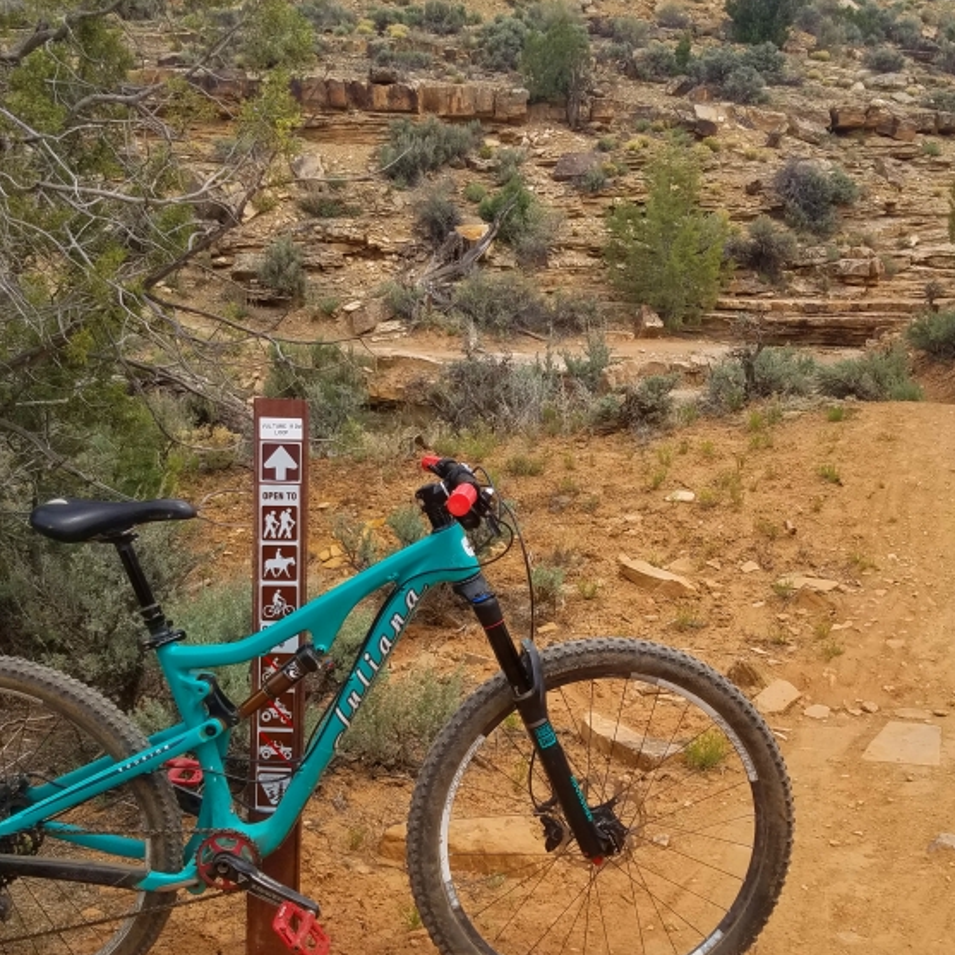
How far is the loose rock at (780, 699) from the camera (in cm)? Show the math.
Edge pixels: (760, 711), (792, 684)
Real size: about 20.5 cm
Size in the image = sqrt((792 - 760)^2 + (711 - 684)^2) = 42 px
Focal length: about 1120 px
Distance = focal length * real size / size in the image = 1120 * 20.5 / 42 = 546.7 cm
